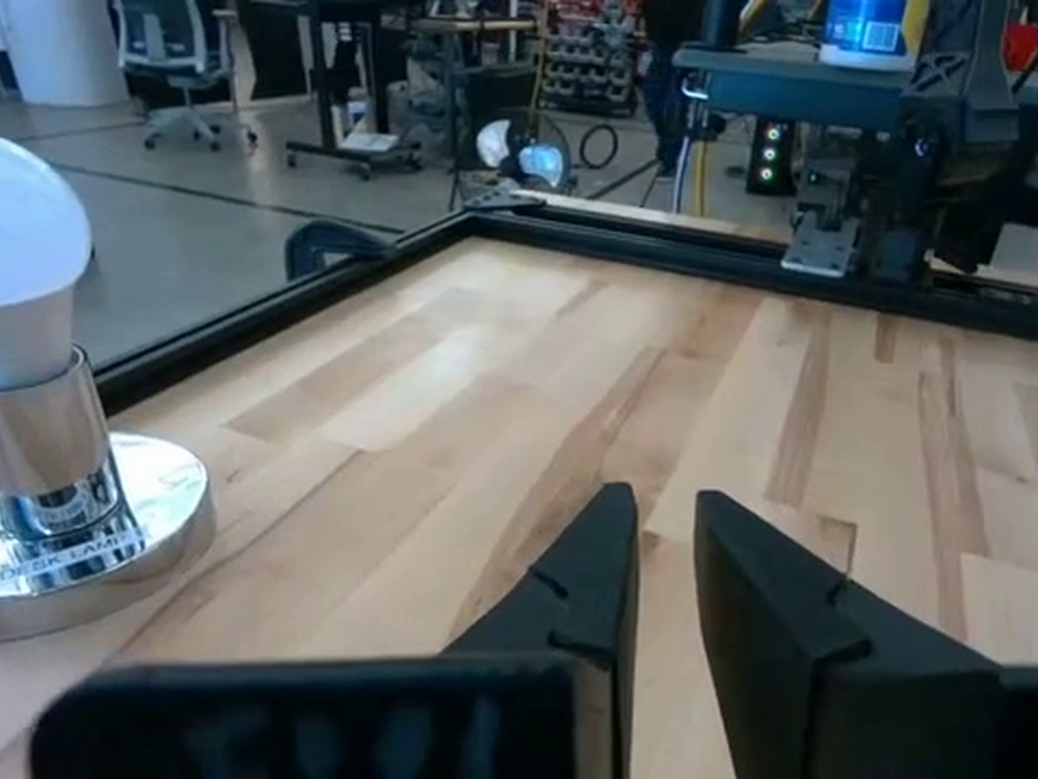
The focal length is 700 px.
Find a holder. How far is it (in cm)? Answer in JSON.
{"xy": [63, 526], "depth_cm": 24.9}
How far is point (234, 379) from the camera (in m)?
0.389
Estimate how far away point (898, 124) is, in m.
0.490
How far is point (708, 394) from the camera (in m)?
0.409
